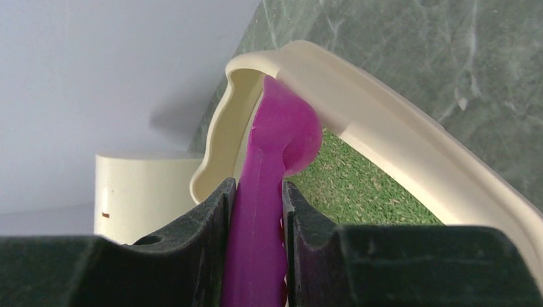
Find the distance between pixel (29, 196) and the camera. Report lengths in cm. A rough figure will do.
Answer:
Roughly 80 centimetres
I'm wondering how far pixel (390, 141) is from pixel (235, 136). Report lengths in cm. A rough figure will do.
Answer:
Roughly 25 centimetres
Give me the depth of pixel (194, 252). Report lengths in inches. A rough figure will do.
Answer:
Roughly 3 inches
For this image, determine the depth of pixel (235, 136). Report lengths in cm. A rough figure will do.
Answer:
Roughly 42 centimetres
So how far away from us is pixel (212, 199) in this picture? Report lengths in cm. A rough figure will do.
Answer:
Roughly 12 centimetres
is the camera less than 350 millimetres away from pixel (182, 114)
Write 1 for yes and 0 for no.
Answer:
0
